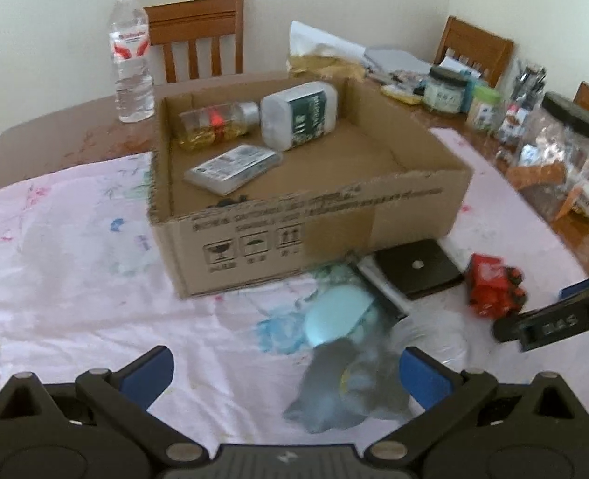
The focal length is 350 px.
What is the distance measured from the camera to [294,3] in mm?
1103

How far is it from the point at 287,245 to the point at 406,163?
0.187 metres

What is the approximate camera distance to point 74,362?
200 mm

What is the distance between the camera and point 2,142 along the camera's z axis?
46.6 centimetres

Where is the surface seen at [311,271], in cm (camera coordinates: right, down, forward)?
(1.4, 2.5, 27.5)

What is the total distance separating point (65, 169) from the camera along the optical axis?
15.19 inches

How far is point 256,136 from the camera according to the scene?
1.323 feet

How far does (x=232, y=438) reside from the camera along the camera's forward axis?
7.01 inches

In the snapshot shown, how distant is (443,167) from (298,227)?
0.520 feet

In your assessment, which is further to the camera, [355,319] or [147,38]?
[147,38]

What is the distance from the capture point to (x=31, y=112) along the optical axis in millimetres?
1002

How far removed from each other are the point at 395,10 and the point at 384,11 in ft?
0.188

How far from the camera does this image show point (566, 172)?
0.328 metres

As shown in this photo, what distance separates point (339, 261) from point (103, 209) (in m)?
0.242

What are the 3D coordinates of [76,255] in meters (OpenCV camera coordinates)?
(-0.199, 0.011, 0.273)

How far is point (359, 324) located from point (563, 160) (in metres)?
0.348

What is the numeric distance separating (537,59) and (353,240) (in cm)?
122.6

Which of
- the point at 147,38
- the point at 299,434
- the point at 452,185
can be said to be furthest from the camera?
the point at 147,38

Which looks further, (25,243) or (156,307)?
(25,243)

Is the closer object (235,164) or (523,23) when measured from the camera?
(235,164)

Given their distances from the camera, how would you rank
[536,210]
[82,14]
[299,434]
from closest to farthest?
[299,434], [536,210], [82,14]

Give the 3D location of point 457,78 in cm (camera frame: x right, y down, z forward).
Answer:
(27.8, -28.0, 50.3)

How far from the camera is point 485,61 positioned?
3.580 ft
